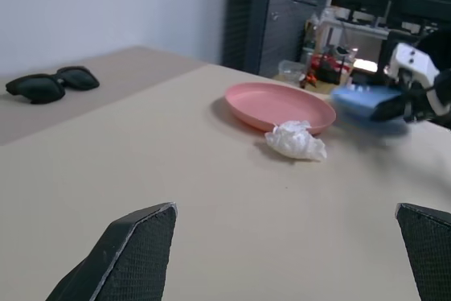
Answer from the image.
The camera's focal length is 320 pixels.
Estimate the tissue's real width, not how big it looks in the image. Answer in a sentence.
I'd estimate 7.5 cm.

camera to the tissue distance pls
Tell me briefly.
Roughly 41.7 cm from the viewpoint.

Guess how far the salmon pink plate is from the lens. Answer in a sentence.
It's roughly 56.8 cm from the lens.

